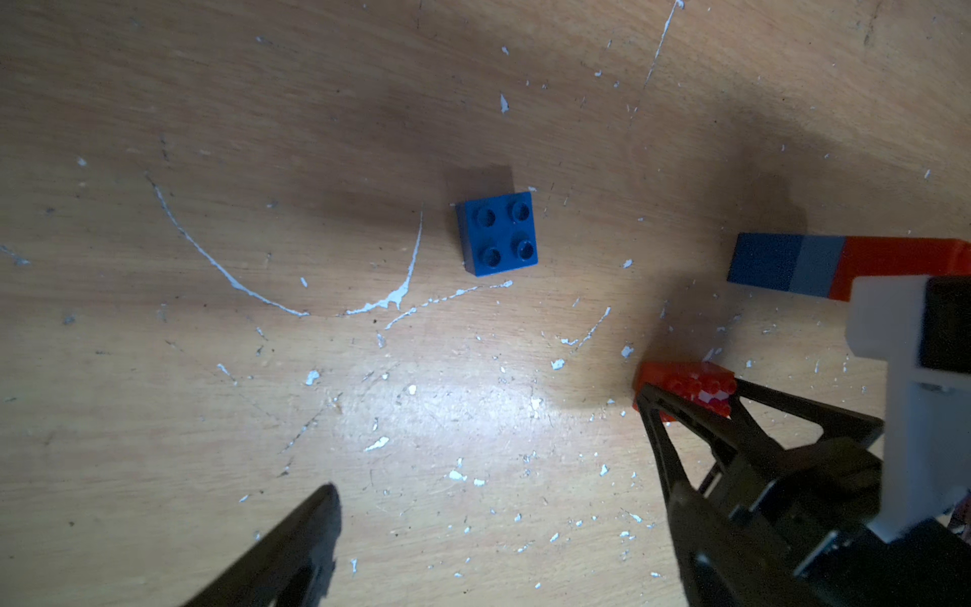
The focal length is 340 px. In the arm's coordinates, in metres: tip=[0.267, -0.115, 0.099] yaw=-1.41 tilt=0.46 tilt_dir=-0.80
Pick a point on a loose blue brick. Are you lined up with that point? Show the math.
Loose blue brick: at (496, 234)
Spot straight below the gripper: (430, 373)
Gap right in the picture ≈ 0.029 m
Gap up in the picture ≈ 0.066 m
Picture right, in the arm's axes = (cos(yaw), sin(yaw)) = (cos(-1.41), sin(-1.41)) = (0.160, -0.987)
Picture up, in the arm's axes = (-sin(yaw), cos(yaw)) = (0.987, 0.160)
Move = gap right × picture right + gap up × picture up = 0.029 × (0.160, -0.987) + 0.066 × (0.987, 0.160) = (0.070, -0.018) m
Target = tip + move = (0.267, -0.115) + (0.070, -0.018) = (0.337, -0.133) m
Length of the move = √(0.070² + (-0.018)²) = 0.072 m
Lined up (within 0.02 m)? 0.072 ≥ 0.02, so no
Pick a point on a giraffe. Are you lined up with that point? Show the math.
Giraffe: at (841, 266)
Spot straight below the gripper: (430, 373)
Gap right in the picture ≈ 0.204 m
Gap up in the picture ≈ 0.050 m
Picture right, in the arm's axes = (cos(yaw), sin(yaw)) = (cos(-1.41), sin(-1.41)) = (0.160, -0.987)
Picture up, in the arm's axes = (-sin(yaw), cos(yaw)) = (0.987, 0.160)
Move = gap right × picture right + gap up × picture up = 0.204 × (0.160, -0.987) + 0.050 × (0.987, 0.160) = (0.082, -0.193) m
Target = tip + move = (0.267, -0.115) + (0.082, -0.193) = (0.349, -0.308) m
Length of the move = √(0.082² + (-0.193)²) = 0.210 m
Lined up (within 0.02 m)? 0.210 ≥ 0.02, so no
